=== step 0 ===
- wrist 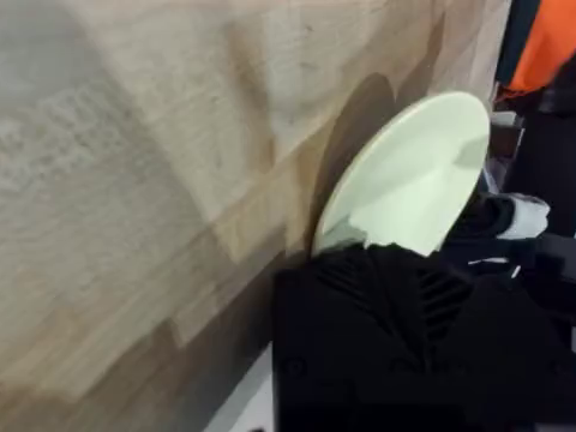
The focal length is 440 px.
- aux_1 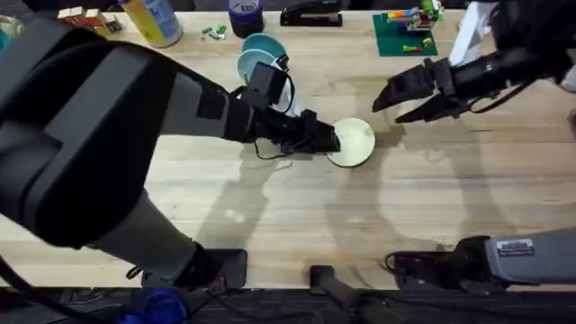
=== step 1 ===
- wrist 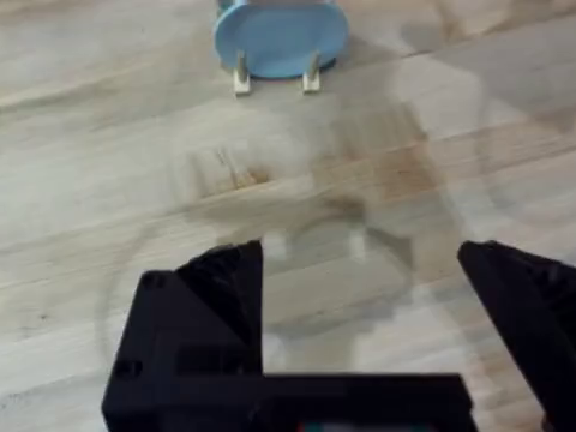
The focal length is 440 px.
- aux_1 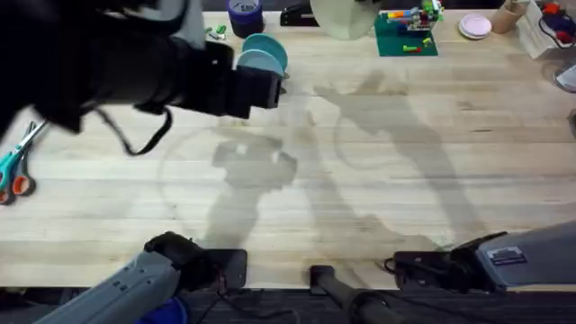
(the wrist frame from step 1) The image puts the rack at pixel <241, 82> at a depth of 16.9 in.
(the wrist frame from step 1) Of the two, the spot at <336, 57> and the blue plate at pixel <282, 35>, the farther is the spot at <336, 57>.
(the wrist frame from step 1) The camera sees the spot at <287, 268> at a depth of 17.2 in.
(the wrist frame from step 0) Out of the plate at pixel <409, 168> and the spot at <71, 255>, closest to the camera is the spot at <71, 255>.
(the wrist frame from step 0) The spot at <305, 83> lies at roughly 5.6 in from the camera.
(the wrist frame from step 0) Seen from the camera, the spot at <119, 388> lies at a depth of 3.9 in.
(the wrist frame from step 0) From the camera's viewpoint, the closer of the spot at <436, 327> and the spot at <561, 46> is the spot at <436, 327>.
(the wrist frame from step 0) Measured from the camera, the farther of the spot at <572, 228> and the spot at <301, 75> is the spot at <572, 228>.
